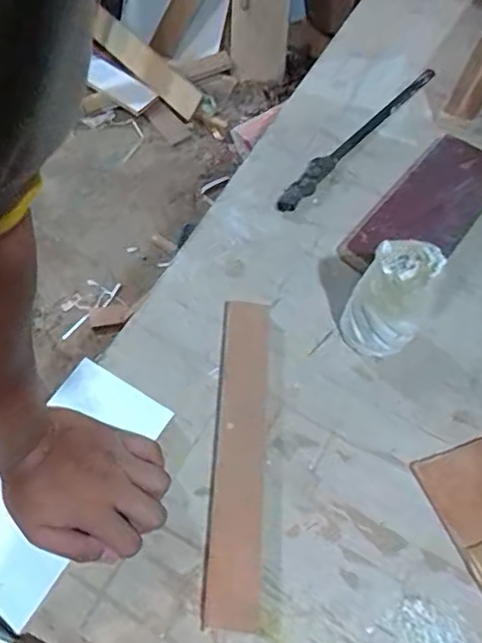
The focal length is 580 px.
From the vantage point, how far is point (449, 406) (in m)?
0.546

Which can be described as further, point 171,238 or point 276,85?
point 276,85

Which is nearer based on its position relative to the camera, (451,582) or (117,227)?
(451,582)

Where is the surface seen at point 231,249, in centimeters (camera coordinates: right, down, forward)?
(-1.1, -7.5, 61.1)

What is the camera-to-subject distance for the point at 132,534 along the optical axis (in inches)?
16.72

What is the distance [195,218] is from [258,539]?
123.5 cm

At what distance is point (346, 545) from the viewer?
47.1 centimetres

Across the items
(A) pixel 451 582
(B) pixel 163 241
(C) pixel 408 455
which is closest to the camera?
(A) pixel 451 582

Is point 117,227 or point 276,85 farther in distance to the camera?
point 276,85

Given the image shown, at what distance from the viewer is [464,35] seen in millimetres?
946

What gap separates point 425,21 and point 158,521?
75.7 cm

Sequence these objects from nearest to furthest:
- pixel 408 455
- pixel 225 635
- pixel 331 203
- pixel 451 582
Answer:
pixel 225 635 < pixel 451 582 < pixel 408 455 < pixel 331 203

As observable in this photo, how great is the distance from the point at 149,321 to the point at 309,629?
0.960ft

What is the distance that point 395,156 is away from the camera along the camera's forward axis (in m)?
0.720

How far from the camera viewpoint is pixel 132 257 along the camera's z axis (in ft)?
4.906

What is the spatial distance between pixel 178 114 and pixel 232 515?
155.0 centimetres

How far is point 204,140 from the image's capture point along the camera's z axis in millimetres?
1773

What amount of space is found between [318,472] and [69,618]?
0.229 meters

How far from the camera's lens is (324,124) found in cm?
72.2

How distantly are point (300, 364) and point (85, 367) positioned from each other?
19.7cm

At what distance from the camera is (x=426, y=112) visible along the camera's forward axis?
30.18 inches

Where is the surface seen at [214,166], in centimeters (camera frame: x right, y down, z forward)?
(-8.3, -45.7, 174.0)

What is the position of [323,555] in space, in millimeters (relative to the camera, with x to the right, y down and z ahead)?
(64, 184, 465)
